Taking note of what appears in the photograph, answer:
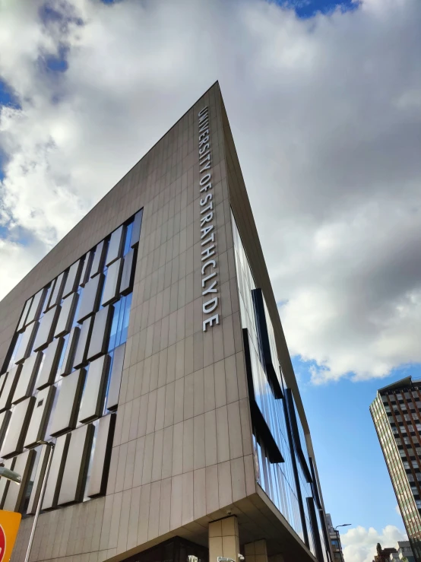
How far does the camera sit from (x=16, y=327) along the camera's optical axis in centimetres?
4597

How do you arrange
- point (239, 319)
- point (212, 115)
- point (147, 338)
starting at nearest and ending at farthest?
1. point (239, 319)
2. point (147, 338)
3. point (212, 115)

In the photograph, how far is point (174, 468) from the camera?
1823 cm

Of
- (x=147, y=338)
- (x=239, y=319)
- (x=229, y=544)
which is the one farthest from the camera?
(x=147, y=338)

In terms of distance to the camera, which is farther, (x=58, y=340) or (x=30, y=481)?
(x=58, y=340)

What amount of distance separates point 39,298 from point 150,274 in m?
23.0

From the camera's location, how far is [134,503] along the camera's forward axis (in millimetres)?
18953

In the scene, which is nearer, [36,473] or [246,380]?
[246,380]

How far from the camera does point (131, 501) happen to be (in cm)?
1917

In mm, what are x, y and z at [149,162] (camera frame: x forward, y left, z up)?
(37656, 6163, 11942)

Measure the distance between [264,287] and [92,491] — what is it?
2887 cm

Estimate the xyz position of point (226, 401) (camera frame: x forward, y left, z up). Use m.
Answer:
(18.08, -0.79, -5.81)

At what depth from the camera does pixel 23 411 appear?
32.7 meters

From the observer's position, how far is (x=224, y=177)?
2688 centimetres

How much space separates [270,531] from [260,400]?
7.19 metres

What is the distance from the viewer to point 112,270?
1326 inches

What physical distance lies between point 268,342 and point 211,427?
37.5 ft

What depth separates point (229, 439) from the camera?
55.8 feet

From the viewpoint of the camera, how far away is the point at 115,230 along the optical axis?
3712 centimetres

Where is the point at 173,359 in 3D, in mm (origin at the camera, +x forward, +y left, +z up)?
(22219, 2191, -4653)

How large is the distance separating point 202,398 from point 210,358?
2.10 m

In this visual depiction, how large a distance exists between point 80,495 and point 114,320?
12.3 meters

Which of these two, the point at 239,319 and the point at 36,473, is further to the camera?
the point at 36,473
